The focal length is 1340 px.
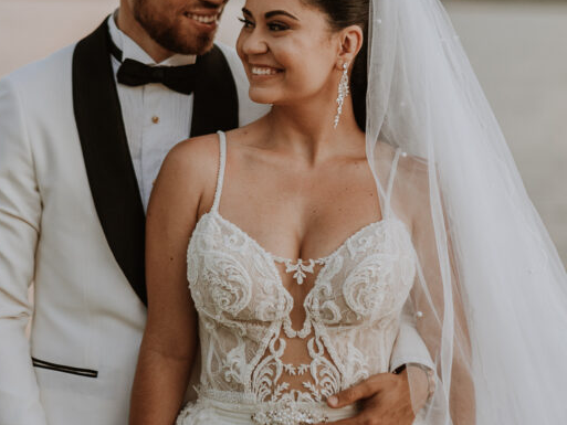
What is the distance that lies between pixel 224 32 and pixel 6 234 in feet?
7.64

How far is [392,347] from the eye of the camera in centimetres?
274

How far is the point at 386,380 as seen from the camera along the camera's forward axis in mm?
2635

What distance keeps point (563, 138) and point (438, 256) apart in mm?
24136

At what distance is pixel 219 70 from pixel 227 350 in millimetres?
669

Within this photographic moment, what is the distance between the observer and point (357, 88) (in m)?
2.84

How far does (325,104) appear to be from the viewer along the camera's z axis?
2.76 metres

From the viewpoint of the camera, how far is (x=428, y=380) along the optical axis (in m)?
2.71

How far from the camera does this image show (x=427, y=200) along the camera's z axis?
8.96ft

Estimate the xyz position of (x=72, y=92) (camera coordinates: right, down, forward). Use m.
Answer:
(-0.45, -0.26, 2.86)

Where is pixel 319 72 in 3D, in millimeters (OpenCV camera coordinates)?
(73, -281, 2666)

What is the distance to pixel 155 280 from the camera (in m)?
2.70

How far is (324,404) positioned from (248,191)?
0.45 m

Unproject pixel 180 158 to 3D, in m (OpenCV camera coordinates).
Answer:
(-0.21, -0.11, 2.69)

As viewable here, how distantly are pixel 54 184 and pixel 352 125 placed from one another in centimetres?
64

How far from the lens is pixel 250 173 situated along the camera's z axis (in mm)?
2717

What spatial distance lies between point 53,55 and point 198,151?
1.44ft

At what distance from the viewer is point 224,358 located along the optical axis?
106 inches
